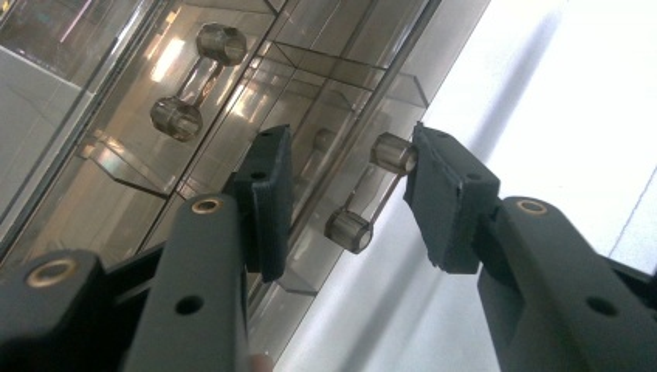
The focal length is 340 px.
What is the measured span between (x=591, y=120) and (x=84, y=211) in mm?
168

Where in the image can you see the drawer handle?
(371, 191)

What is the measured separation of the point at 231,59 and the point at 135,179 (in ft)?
0.145

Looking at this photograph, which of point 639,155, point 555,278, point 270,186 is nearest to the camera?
point 555,278

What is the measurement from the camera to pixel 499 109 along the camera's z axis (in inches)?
5.53

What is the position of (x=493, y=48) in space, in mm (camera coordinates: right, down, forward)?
(75, -62, 150)

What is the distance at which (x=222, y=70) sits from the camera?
3.90 inches

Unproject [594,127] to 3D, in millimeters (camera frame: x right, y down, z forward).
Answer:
(99, -21, 123)

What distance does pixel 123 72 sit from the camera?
82 mm

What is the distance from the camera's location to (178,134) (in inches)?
3.69

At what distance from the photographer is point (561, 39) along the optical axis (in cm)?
13.8

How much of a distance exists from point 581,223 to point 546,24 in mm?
88

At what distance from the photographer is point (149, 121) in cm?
9.3

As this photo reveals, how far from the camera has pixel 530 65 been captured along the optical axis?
14.0 centimetres

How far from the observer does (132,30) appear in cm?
8.2

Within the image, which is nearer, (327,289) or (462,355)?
(462,355)

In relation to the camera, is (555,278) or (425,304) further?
(425,304)
